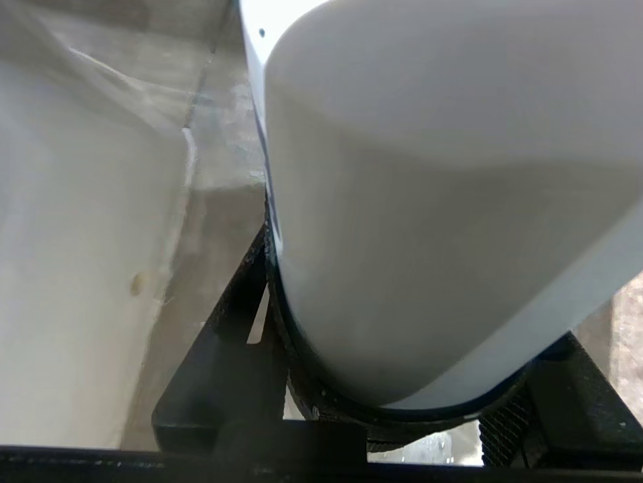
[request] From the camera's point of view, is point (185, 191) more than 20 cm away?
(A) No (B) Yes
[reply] (B) Yes
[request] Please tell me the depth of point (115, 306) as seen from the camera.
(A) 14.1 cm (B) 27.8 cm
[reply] (B) 27.8 cm
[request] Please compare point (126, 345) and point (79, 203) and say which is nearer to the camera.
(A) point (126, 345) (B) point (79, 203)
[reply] (B) point (79, 203)
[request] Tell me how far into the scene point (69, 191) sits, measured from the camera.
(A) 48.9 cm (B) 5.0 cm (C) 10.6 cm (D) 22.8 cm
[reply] (D) 22.8 cm
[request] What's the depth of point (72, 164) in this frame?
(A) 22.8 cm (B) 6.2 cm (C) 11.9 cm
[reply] (A) 22.8 cm
